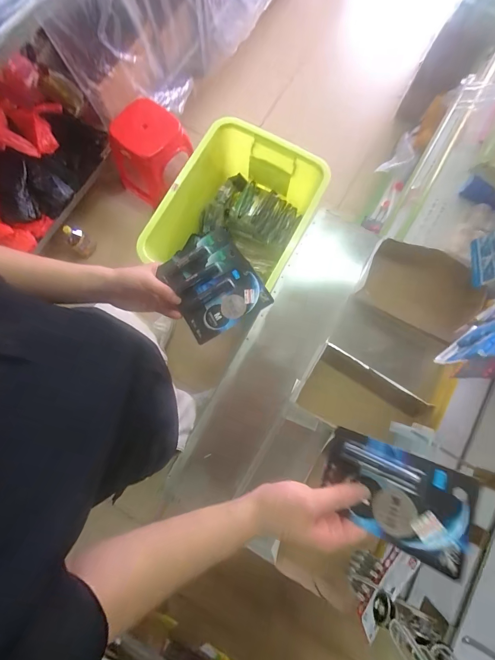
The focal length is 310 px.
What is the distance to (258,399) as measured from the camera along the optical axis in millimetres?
741

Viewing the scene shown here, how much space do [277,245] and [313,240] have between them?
0.921 ft

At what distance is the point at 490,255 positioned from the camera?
1.930 feet

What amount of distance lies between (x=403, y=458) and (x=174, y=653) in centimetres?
157.6

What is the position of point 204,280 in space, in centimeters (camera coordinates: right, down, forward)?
(-6.8, -7.8, 48.7)

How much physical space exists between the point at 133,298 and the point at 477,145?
0.953 metres

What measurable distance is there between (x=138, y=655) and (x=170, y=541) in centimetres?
126.5

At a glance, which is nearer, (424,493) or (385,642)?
(424,493)

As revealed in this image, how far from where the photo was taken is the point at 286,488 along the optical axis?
0.323 meters

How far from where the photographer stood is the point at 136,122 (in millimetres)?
1315

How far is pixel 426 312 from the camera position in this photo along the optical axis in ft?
2.396

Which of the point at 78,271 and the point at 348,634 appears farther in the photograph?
the point at 348,634

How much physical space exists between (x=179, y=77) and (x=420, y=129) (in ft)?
3.892

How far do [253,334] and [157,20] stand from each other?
1.499m

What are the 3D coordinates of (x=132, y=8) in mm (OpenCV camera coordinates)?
(-464, -1295, 1236)

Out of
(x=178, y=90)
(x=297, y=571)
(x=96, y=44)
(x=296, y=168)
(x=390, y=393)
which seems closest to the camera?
(x=297, y=571)

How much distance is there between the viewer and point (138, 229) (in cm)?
171.2

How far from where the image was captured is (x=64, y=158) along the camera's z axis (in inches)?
51.73

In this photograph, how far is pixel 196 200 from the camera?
1.039m

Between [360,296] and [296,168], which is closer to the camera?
[360,296]

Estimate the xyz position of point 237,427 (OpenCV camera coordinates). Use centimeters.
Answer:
(-2.3, 23.0, 72.4)

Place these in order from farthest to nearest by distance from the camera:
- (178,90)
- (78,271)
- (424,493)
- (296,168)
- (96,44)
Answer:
1. (178,90)
2. (96,44)
3. (296,168)
4. (78,271)
5. (424,493)

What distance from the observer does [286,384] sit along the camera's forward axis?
29.06 inches
